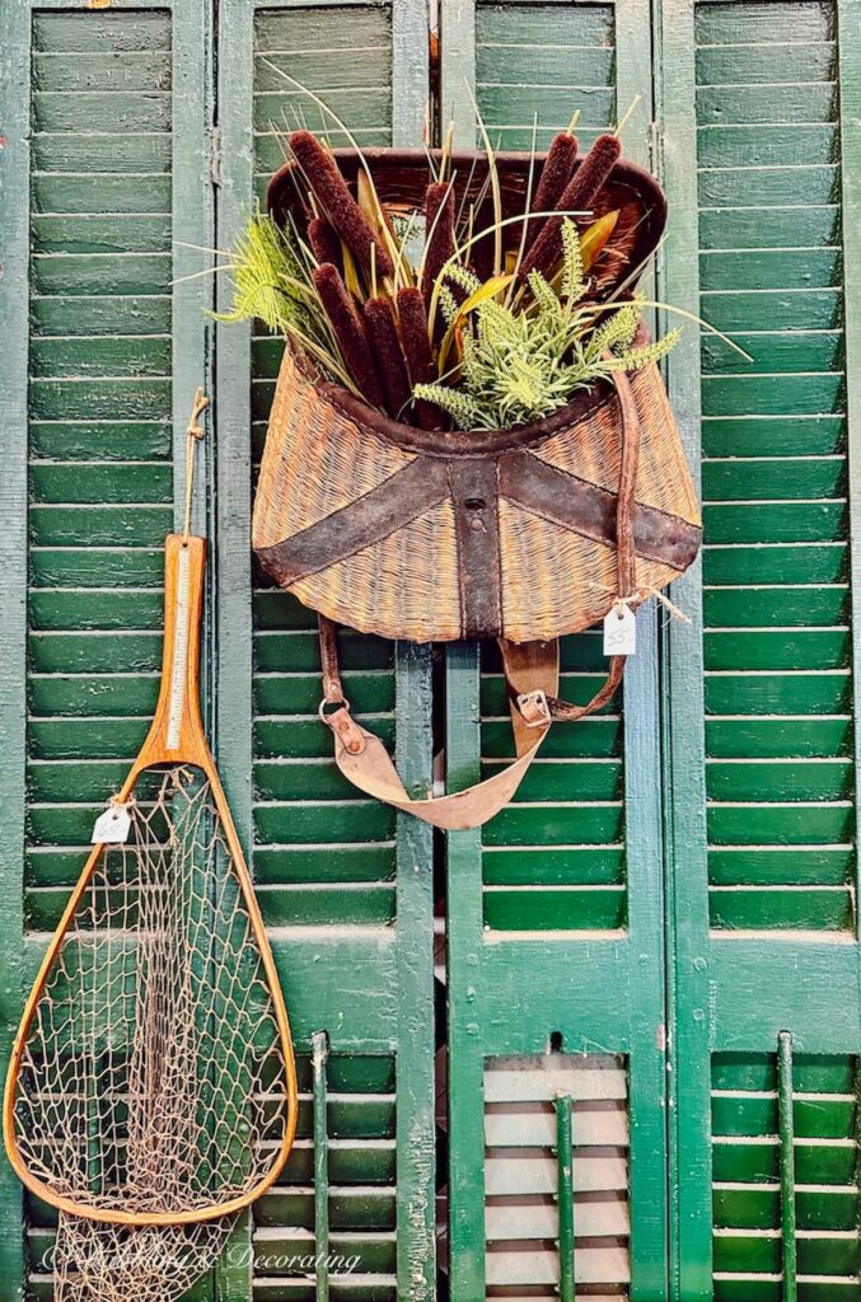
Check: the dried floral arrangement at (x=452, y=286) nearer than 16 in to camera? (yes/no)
no
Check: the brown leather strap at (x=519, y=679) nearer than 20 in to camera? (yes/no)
no
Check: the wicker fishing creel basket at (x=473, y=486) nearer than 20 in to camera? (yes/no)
no
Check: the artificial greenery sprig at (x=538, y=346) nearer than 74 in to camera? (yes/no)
yes
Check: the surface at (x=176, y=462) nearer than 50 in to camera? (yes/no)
yes
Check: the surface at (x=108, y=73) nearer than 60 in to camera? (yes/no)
yes
